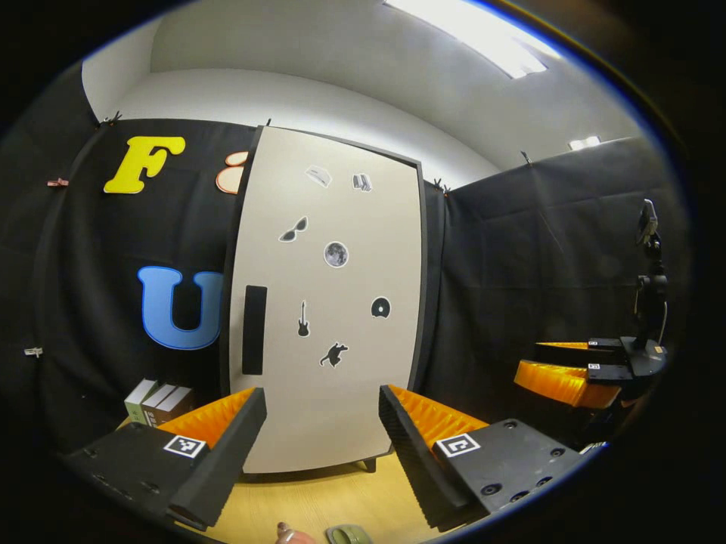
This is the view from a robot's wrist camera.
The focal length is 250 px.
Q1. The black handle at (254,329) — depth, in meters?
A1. 0.358 m, roughly.

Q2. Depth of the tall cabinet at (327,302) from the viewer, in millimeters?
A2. 415 mm or so.

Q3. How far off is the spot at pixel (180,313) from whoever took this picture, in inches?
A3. Around 24.4 in.

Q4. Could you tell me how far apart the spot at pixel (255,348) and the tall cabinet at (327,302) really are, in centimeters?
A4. roughly 15.3 cm

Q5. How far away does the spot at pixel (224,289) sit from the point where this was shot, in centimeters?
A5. I'd estimate 35.0 cm.

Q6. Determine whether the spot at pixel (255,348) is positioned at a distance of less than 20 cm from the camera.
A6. no

